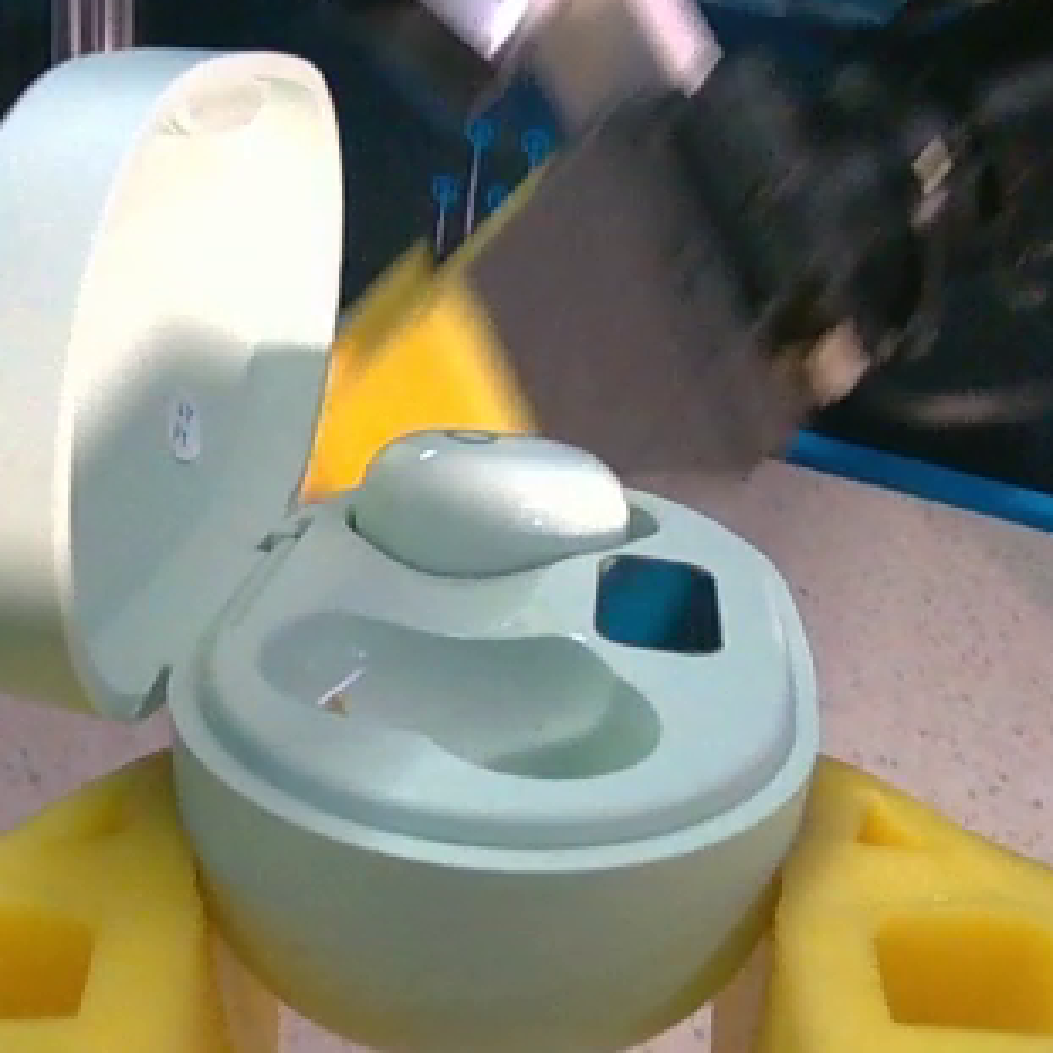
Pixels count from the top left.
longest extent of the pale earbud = 18 millimeters.
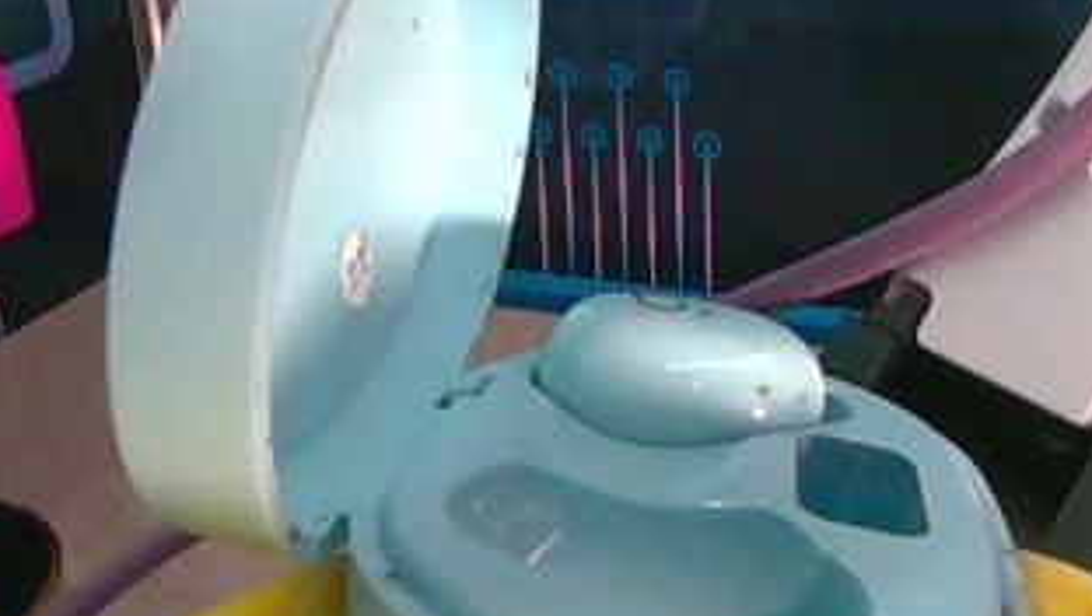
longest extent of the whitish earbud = 19 millimeters.
